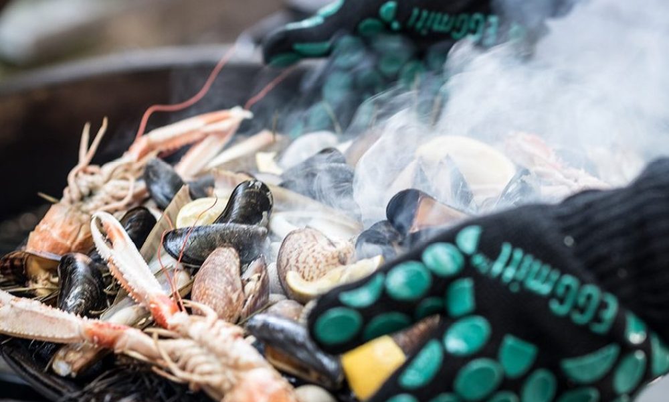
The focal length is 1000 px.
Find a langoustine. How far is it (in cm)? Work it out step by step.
Position in the image: (116, 182)
Edge pixels: (25, 248), (240, 108)
Size in the image = √((240 − 25)² + (248 − 108)²) = 257 px
Real size ≈ 18.2 cm
Depth = focal length × real size ÷ size in the image = 1000 × 18.2 ÷ 257 = 70.8 cm
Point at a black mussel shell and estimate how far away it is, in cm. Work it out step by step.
Position in the image: (215, 240)
Edge pixels: (162, 244), (265, 236)
Size in the image = √((265 − 162)² + (244 − 236)²) = 103 px
Real size ≈ 6.2 cm
Depth = focal length × real size ÷ size in the image = 1000 × 6.2 ÷ 103 = 60.2 cm
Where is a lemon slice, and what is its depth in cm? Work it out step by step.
Position in the image: (330, 279)
Edge pixels: (290, 291), (383, 262)
Size in the image = √((383 − 290)² + (291 − 262)²) = 97 px
Real size ≈ 5.5 cm
Depth = focal length × real size ÷ size in the image = 1000 × 5.5 ÷ 97 = 56.7 cm
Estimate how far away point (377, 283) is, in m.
0.493
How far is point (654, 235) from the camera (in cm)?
49.2
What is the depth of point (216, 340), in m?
0.531
